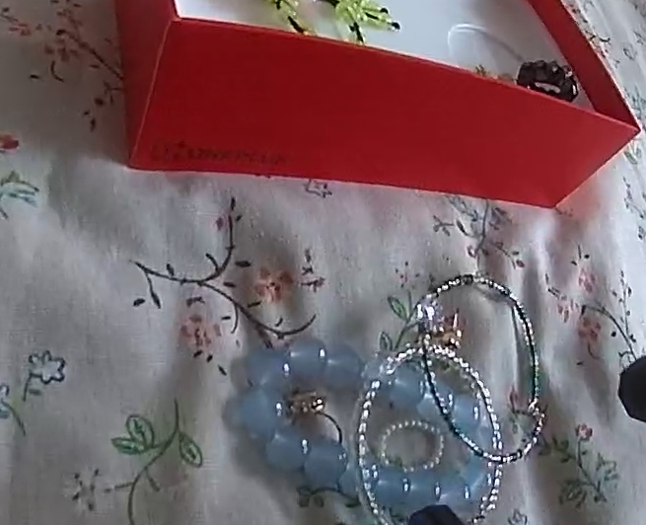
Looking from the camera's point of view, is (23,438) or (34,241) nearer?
(23,438)

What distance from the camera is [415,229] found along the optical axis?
0.20m

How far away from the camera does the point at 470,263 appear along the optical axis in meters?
0.21

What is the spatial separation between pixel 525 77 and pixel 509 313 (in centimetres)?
8.6

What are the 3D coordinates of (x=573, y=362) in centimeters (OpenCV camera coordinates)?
(9.6, 3.3, 21.3)

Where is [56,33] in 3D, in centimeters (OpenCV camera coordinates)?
(-8.2, -7.8, 17.6)

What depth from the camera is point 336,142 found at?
7.11 inches

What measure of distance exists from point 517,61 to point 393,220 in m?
0.10

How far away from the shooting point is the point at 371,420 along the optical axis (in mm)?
167

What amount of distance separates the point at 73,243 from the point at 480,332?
131 millimetres

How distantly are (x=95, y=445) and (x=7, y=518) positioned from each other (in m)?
0.03

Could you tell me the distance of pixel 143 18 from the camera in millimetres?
151

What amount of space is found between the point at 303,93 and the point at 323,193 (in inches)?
1.63

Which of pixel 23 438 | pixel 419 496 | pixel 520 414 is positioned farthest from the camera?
pixel 520 414

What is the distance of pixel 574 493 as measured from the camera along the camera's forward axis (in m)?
0.19

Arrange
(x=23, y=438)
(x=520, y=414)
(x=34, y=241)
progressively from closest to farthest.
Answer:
(x=23, y=438) < (x=34, y=241) < (x=520, y=414)

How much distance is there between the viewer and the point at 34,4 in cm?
17.9

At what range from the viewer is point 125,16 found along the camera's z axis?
17.7 centimetres

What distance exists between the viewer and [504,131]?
7.63 inches

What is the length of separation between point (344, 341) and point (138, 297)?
60mm

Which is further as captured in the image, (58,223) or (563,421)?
(563,421)

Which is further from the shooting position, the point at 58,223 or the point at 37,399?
the point at 58,223

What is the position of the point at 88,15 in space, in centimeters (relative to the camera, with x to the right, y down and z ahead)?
(-7.6, -8.9, 18.9)
